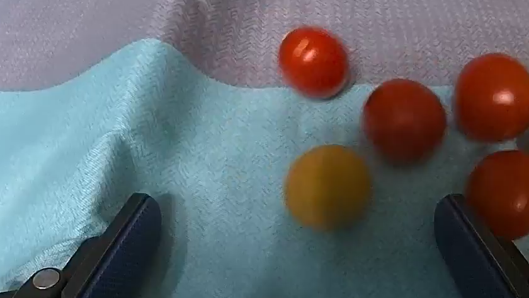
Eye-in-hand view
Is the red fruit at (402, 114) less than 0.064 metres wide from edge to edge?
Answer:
yes
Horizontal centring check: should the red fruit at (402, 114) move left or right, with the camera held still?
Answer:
left
